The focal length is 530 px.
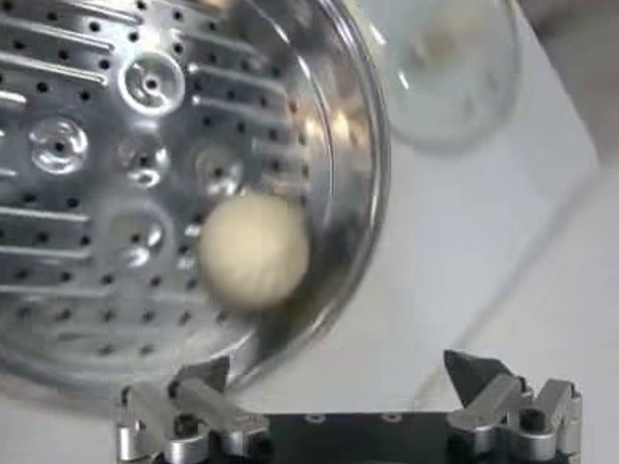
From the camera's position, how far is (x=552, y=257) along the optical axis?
2.160 feet

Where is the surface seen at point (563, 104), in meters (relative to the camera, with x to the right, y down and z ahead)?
(0.364, -0.182, 0.747)

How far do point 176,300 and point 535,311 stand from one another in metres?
0.42

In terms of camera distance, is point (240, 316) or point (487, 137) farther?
point (487, 137)

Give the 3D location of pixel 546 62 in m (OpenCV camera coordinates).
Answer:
(0.330, -0.235, 0.730)

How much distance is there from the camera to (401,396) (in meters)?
0.60

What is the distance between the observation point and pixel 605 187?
2.341 feet

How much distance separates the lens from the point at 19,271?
0.32 meters

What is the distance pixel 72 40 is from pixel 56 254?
135mm

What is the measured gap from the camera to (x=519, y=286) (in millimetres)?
655

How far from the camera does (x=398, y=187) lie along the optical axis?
612 mm

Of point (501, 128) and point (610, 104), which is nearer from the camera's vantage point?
point (501, 128)

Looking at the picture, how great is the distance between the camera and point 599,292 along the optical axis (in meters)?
0.55

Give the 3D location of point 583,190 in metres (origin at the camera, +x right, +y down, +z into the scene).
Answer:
(0.393, -0.059, 0.747)

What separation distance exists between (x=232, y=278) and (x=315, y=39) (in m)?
0.17

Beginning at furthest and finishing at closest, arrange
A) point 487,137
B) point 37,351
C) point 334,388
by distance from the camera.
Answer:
point 487,137
point 334,388
point 37,351

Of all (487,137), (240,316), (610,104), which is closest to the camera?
(240,316)

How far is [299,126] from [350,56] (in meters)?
0.07

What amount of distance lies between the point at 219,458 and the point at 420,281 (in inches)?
19.64

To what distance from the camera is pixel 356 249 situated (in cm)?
33.7

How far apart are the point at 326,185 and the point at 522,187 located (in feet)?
1.36

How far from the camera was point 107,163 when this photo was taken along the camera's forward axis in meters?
0.34

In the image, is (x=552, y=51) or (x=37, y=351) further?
(x=552, y=51)
